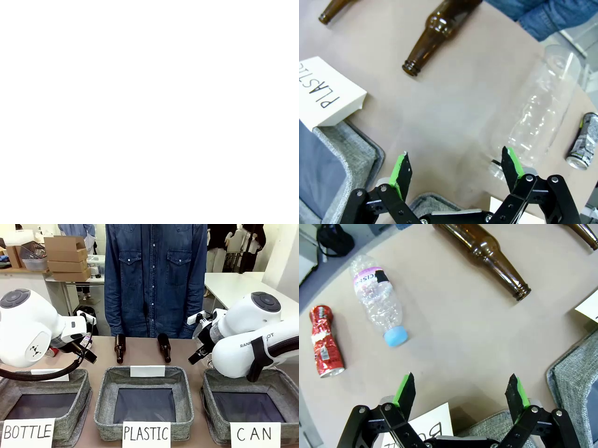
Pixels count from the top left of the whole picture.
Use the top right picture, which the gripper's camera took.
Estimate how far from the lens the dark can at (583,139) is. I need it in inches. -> 9.8 in
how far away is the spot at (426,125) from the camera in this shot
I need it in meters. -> 0.249 m
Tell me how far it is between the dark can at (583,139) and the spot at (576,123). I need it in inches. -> 1.9 in
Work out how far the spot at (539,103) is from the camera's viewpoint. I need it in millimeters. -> 276 mm
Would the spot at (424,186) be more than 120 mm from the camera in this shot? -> yep
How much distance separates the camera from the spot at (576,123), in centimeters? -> 28.4 cm
